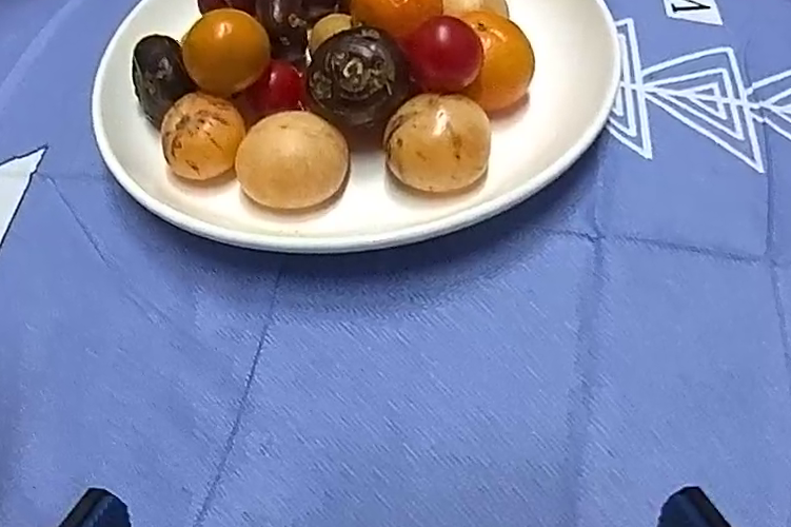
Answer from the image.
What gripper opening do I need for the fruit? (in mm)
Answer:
39 mm
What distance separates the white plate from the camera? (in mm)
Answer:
263 mm
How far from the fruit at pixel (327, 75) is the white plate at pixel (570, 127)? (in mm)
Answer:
105 mm
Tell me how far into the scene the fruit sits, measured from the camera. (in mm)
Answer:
245 mm
